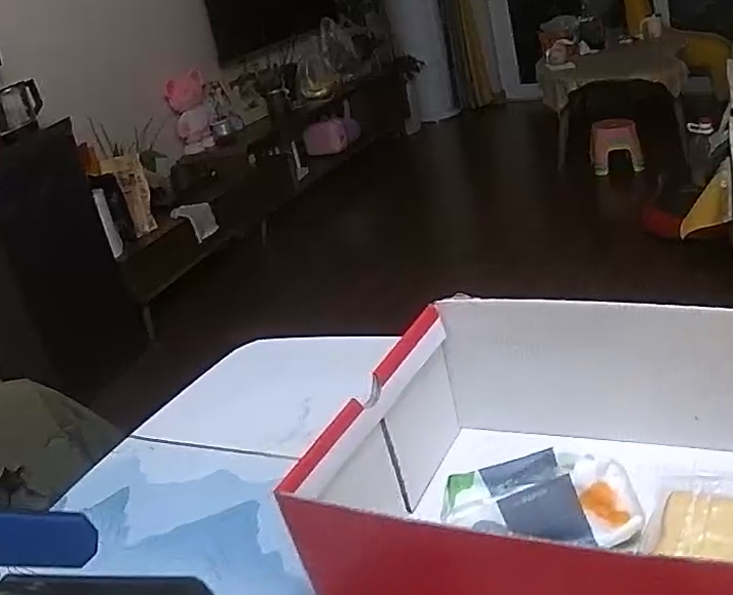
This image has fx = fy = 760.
(1) Give me the depth of the spot at (676, 190). Roughly is fine.
Solution: About 2.6 metres.
(2) What's the camera's distance to the spot at (374, 501)? Roughly is fine.
Solution: About 0.5 metres.
(3) I want to know how far the spot at (538, 558) is from the camera. Roughly is fine.
Solution: About 0.3 metres.
(4) is the spot at (725, 472) closer than 0.21 metres to the camera
Solution: Nope.
(5) Looking at this photo, what's the depth of the spot at (111, 105)? Roughly is fine.
Solution: About 3.0 metres.
(6) Is the spot at (78, 23) less than 2 metres away from where the picture was taken?
Solution: Nope.
